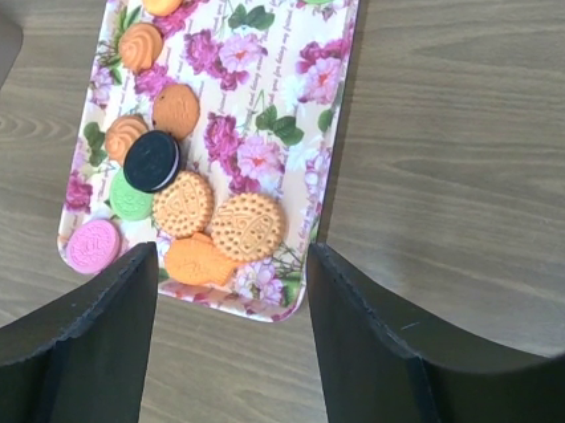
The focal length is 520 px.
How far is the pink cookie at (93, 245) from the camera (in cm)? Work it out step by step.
Real size ~ 4.3 cm
Endpoints: (73, 266), (113, 226)
Apparent size = sqrt((113 - 73)**2 + (266 - 226)**2) = 57 px
Distance from the camera = focal length * real size / apparent size = 520 * 4.3 / 57 = 39.2 cm
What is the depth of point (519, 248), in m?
0.282
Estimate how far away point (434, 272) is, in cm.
30.1
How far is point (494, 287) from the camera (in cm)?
28.5
